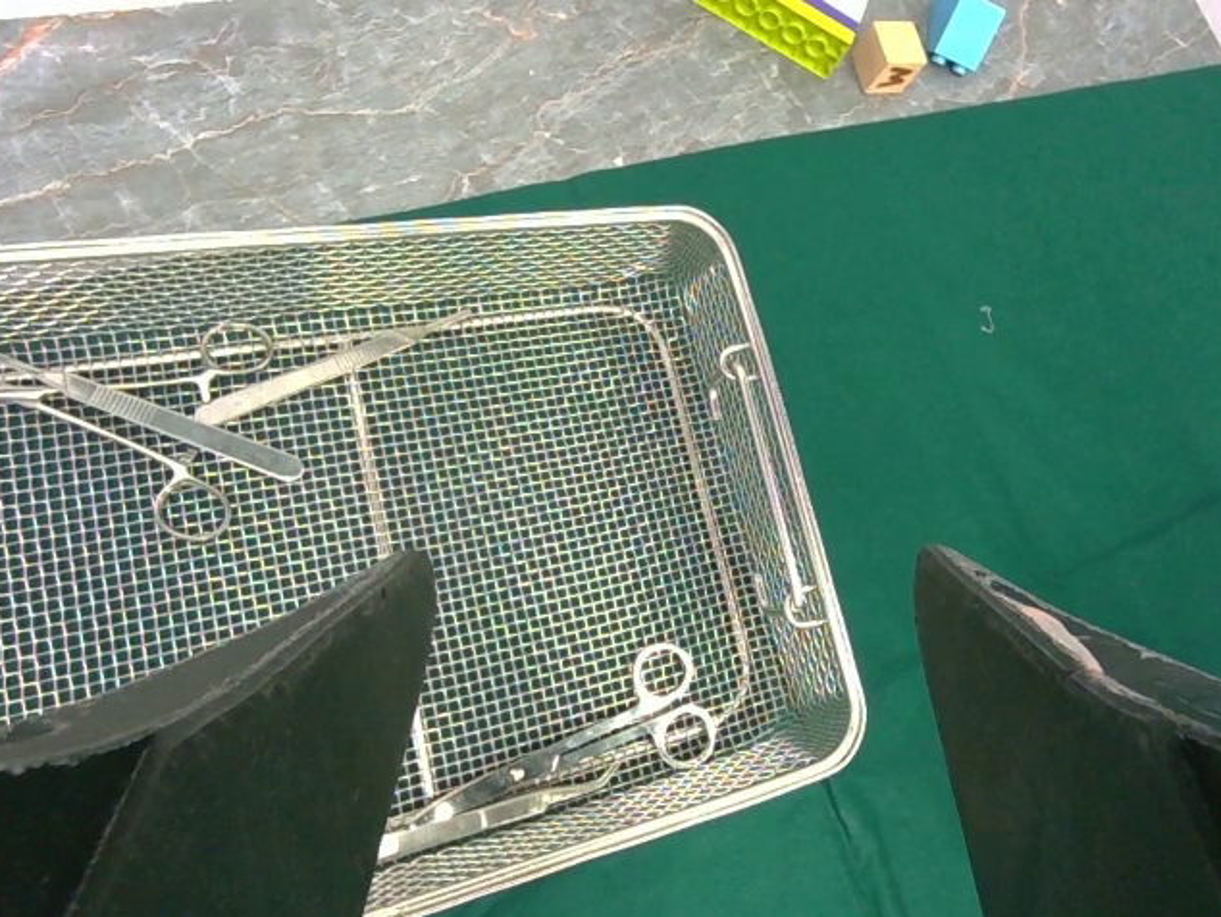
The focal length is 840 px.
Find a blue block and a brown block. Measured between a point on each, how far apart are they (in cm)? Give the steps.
Blue block: pixel (960, 43), depth ≈ 53.3 cm
Brown block: pixel (886, 52), depth ≈ 49.7 cm
Gap in the image plane ≈ 6.1 cm
Depth gap = 53.3 − 49.7 = 3.6 cm
Distance = √(gap in the image plane² + depth gap²) = √(6.1² + 3.6²) = 7.1 cm
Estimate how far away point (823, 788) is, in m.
0.398
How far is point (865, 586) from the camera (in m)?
0.433
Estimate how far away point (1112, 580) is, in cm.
48.5
